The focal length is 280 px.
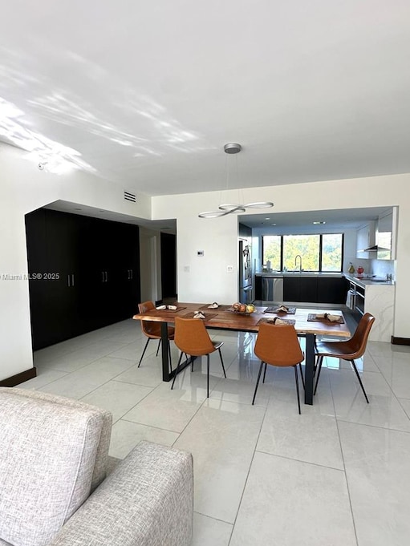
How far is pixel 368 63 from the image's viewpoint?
71.2 inches

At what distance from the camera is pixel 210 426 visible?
2365mm

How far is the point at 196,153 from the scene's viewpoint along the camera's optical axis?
339 centimetres

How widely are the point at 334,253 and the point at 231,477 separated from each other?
25.4 ft

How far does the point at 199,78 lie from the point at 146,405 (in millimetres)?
2797

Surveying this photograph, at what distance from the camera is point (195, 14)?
4.81ft

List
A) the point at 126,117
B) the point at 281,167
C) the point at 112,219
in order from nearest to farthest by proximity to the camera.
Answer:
1. the point at 126,117
2. the point at 281,167
3. the point at 112,219

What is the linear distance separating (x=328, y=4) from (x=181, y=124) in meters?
1.52

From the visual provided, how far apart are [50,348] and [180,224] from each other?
3.13m

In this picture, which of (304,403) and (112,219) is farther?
(112,219)

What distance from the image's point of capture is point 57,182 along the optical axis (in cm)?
372

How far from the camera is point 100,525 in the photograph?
33.9 inches

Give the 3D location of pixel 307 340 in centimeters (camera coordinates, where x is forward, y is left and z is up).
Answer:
(267, -99, -65)

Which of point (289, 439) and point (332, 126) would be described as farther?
point (332, 126)

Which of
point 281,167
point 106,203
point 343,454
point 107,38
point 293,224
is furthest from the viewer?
point 293,224

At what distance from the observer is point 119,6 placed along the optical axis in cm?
143

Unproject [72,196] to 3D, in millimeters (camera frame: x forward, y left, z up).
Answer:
(3964, 1814, 1057)

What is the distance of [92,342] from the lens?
4870 millimetres

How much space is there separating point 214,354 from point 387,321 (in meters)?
2.86

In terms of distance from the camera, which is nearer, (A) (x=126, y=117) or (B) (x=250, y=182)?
(A) (x=126, y=117)

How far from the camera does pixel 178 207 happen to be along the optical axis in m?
5.63

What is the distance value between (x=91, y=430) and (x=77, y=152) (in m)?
3.30

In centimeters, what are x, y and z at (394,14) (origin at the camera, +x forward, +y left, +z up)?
(144, -97, 132)
